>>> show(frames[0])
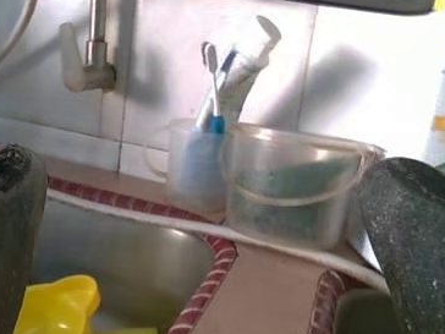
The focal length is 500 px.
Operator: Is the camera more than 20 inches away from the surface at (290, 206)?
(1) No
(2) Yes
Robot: (1) No
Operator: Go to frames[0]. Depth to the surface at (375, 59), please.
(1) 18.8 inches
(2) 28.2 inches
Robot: (1) 18.8 inches
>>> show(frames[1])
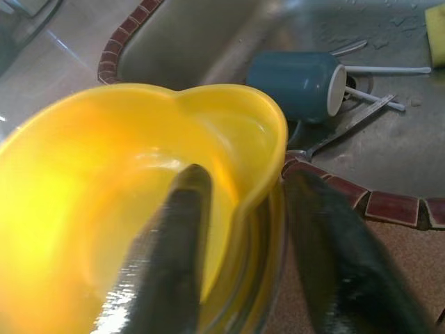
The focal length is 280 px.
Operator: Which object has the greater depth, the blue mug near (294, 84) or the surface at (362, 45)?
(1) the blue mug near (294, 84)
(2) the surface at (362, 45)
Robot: (2) the surface at (362, 45)
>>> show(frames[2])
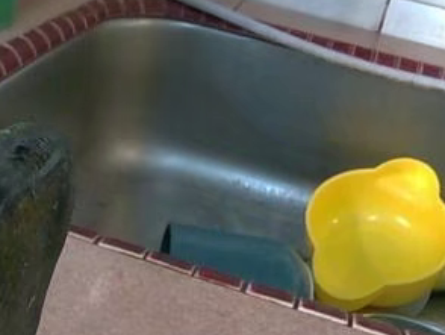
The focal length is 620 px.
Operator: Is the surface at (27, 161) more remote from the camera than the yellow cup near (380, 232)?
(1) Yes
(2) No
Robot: (2) No
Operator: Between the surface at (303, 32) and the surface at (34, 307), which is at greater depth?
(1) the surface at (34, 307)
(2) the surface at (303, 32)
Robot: (2) the surface at (303, 32)
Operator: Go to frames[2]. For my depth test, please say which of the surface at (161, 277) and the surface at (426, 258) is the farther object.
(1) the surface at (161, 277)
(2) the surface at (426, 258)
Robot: (2) the surface at (426, 258)
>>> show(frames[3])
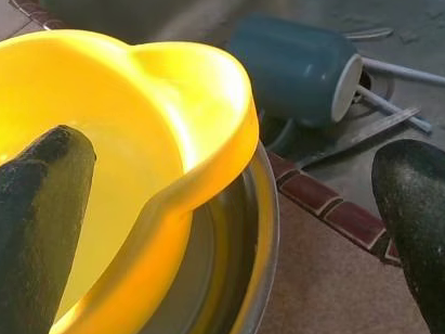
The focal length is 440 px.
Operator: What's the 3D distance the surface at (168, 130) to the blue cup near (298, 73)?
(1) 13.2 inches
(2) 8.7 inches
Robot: (2) 8.7 inches
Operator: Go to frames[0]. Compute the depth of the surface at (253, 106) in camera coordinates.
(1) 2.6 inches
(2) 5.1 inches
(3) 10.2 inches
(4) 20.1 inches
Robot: (4) 20.1 inches
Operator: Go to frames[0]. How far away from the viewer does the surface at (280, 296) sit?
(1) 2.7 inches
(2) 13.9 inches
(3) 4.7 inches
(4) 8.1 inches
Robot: (2) 13.9 inches
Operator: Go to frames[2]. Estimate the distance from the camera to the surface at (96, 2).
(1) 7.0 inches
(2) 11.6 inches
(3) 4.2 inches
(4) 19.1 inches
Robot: (4) 19.1 inches
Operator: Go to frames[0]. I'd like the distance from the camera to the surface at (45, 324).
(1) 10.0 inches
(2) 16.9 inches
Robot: (2) 16.9 inches
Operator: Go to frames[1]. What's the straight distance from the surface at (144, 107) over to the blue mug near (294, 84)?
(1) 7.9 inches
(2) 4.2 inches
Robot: (1) 7.9 inches
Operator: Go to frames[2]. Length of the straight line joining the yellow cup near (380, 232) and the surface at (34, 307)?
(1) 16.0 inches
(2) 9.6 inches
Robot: (1) 16.0 inches
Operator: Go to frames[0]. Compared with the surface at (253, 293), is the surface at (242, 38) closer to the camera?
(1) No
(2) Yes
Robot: (1) No
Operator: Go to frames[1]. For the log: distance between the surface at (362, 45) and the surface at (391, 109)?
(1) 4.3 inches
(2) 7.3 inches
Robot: (1) 4.3 inches
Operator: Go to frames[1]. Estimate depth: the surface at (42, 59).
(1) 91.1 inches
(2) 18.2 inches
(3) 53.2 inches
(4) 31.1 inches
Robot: (2) 18.2 inches
